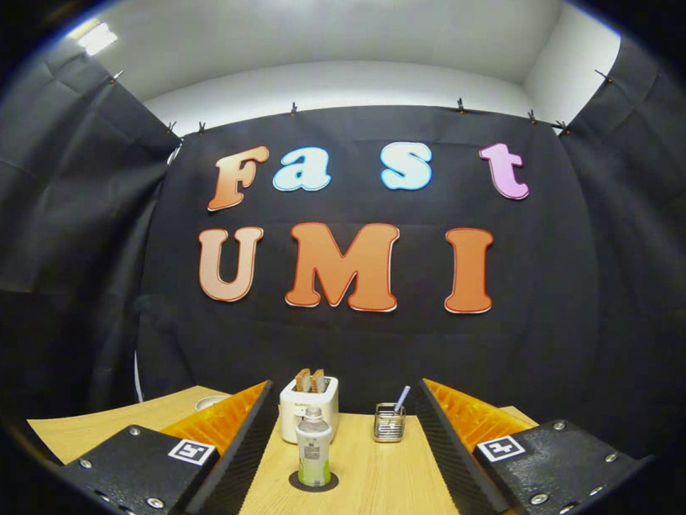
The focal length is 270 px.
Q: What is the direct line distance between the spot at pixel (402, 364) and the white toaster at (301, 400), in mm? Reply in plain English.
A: As the crow flies, the spot at pixel (402, 364) to the white toaster at (301, 400) is 342 millimetres.
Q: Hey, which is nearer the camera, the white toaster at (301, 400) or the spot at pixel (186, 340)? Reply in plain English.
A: In the depth comparison of the white toaster at (301, 400) and the spot at pixel (186, 340), the closer one is the white toaster at (301, 400).
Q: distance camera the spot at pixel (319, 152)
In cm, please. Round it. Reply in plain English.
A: From where the picture was taken, the spot at pixel (319, 152) is about 100 centimetres away.
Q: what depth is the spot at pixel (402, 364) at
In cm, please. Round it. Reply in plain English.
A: The distance from the camera to the spot at pixel (402, 364) is 73 centimetres.
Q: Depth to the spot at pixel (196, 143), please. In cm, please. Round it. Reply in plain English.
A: Seen from the camera, the spot at pixel (196, 143) lies at a depth of 126 centimetres.
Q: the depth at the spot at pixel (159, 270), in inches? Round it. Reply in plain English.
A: In camera coordinates, the spot at pixel (159, 270) has a depth of 40 inches.
